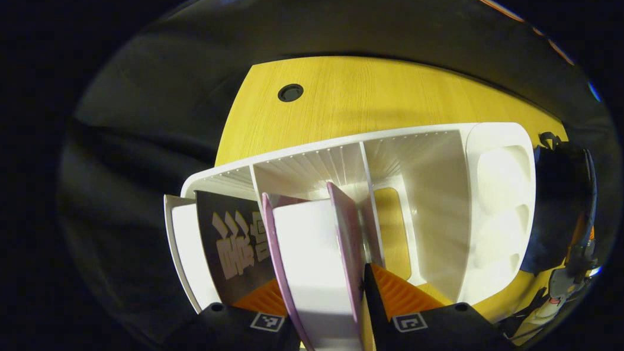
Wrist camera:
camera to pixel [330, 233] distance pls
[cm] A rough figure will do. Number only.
9
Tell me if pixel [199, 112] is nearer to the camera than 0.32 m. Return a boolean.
false
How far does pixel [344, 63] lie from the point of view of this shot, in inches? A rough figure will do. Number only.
14
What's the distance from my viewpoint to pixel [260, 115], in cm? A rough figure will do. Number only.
35
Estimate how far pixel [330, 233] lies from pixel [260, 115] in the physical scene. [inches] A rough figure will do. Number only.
13
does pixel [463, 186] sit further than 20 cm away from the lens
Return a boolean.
false
